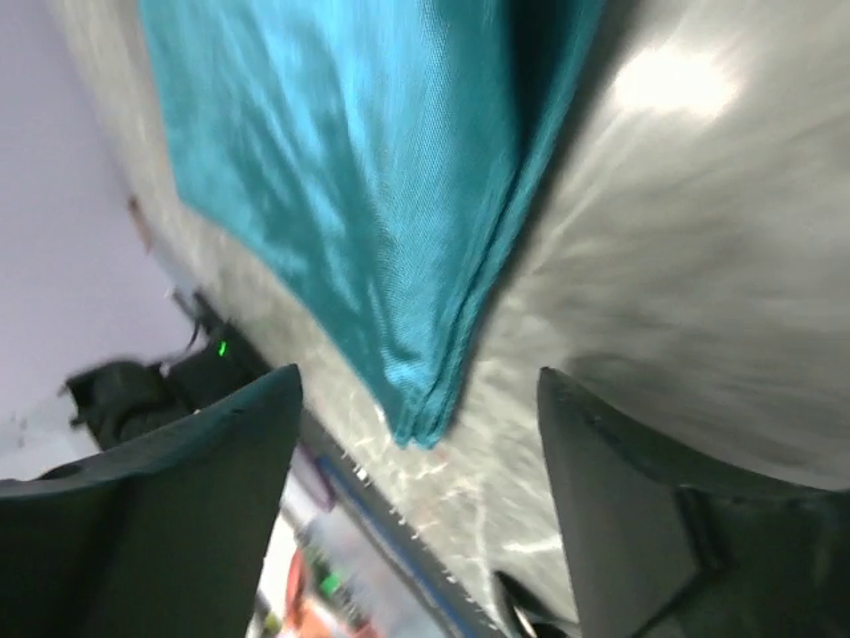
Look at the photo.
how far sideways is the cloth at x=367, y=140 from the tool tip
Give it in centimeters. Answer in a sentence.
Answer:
The left/right displacement of the cloth at x=367, y=140 relative to the tool tip is 1.8 centimeters left.
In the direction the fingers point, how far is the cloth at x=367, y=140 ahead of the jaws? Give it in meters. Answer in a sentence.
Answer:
Moving straight along its axis, the tool tip reaches the level of the cloth at x=367, y=140 after 0.072 meters.
